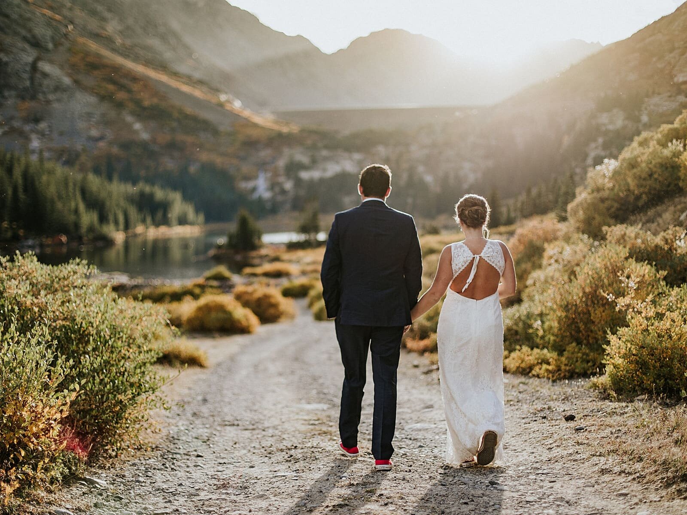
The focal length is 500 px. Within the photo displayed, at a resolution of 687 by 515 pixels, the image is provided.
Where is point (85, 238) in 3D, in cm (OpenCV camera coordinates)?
(-1788, -132, 3442)

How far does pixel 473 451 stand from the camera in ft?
14.6

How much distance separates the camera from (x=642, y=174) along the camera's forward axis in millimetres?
11867

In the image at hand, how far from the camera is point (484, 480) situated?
4.11 m

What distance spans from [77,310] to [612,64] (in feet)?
51.5

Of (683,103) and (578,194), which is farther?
(578,194)

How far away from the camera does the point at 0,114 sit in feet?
174

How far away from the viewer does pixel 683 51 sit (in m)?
11.7

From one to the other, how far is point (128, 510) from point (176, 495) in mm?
487

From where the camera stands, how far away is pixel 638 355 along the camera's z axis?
574 cm

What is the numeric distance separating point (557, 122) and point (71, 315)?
763 inches

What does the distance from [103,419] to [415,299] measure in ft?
11.9

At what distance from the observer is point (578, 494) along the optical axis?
371 centimetres

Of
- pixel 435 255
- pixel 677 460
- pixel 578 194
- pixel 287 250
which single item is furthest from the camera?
pixel 287 250

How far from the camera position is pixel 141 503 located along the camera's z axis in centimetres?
435

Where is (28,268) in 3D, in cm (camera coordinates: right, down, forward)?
(-386, 13, 607)

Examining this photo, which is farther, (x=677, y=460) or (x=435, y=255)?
(x=435, y=255)

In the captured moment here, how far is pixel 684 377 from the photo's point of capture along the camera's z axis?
5218 millimetres

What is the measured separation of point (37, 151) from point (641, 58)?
168 feet

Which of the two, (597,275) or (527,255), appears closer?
(597,275)

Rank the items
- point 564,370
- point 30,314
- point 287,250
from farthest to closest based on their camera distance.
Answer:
point 287,250 > point 564,370 > point 30,314

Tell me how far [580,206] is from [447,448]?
10715 millimetres

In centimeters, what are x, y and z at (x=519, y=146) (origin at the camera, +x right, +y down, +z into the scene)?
(1070, -672, 3088)
